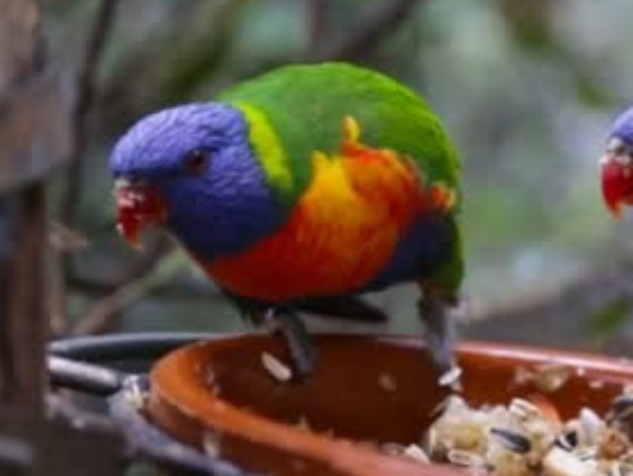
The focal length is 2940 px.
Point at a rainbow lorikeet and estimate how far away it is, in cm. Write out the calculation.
Pixel: (303, 197)
Endpoints: (112, 151), (458, 238)
Span in the image = sqrt((458 - 112)^2 + (238 - 151)^2) = 357 px
True span: about 11.8 cm
Depth = focal length * true span / span in the image = 2940 * 11.8 / 357 = 97.2 cm
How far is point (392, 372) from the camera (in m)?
0.951
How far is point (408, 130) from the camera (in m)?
0.996
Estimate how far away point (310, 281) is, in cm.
97.9
